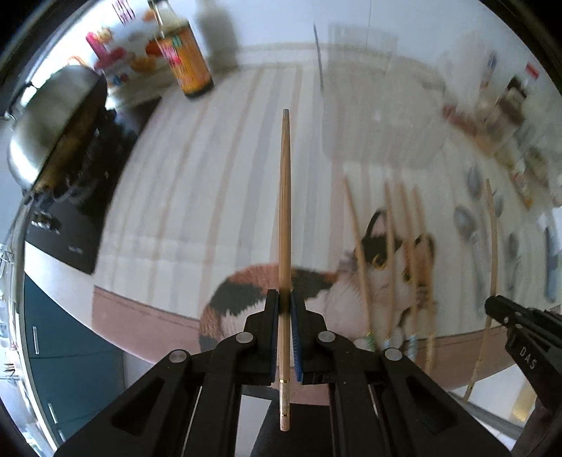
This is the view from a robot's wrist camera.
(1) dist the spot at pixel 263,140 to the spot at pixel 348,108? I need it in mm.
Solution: 146 mm
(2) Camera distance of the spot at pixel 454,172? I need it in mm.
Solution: 247 mm
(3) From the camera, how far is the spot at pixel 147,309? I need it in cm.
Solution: 23.6 cm
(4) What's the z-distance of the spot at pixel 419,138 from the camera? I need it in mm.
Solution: 263 mm
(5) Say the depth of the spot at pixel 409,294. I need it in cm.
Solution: 21.2 cm
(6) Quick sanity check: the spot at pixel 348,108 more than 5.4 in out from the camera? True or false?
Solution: True
